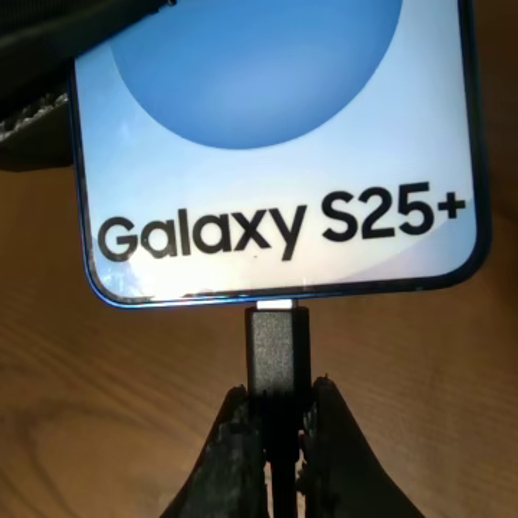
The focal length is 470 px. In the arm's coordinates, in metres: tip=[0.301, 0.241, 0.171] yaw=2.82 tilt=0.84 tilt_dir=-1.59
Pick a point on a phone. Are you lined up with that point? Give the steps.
Phone: pixel (278, 124)
Spot straight below the gripper: (267, 428)
Offset right in the picture ≈ 0.012 m
Offset up in the picture ≈ 0.048 m
Picture right, in the arm's axes = (cos(yaw), sin(yaw)) = (cos(2.82), sin(2.82)) = (-0.949, 0.316)
Picture up, in the arm's axes = (-sin(yaw), cos(yaw)) = (-0.316, -0.949)
Move = offset right * picture right + offset up * picture up = 0.012 * (-0.949, 0.316) + 0.048 * (-0.316, -0.949) = (-0.027, -0.042) m
New position = tip + move = (0.301, 0.241) + (-0.027, -0.042) = (0.274, 0.199) m
Distance to move = sqrt((-0.027)^2 + (-0.042)^2) = 0.050 m
Lined up (within 0.02 m)? 0.050 >= 0.02, so no
